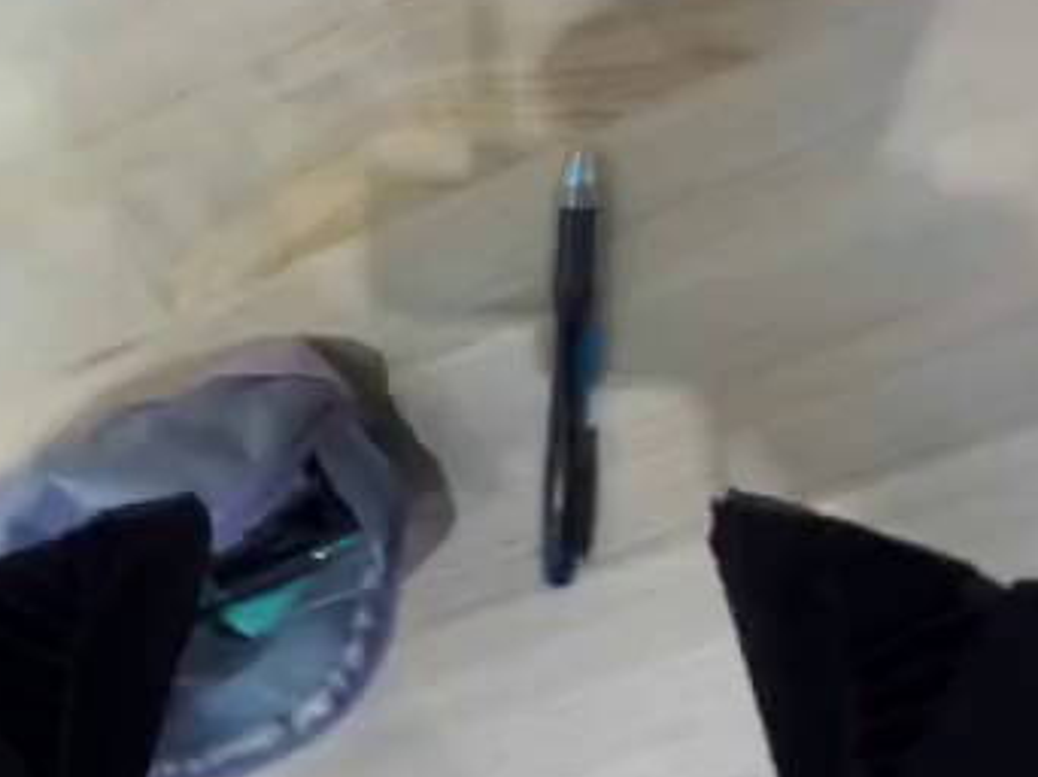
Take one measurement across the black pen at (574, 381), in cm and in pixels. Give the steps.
Real size: about 14.1 cm
Edge pixels: (566, 584), (583, 154)
Size in the image = sqrt((583 - 566)^2 + (584 - 154)^2) = 430 px
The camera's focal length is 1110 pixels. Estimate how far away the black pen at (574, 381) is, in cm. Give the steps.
Distance = focal length * real size / size in the image = 1110 * 14.1 / 430 = 36.4 cm
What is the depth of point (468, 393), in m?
0.365
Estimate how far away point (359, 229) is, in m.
0.352
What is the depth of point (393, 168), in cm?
34.4
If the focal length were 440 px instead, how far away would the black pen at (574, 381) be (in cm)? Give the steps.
Distance = focal length * real size / size in the image = 440 * 14.1 / 430 = 14.4 cm
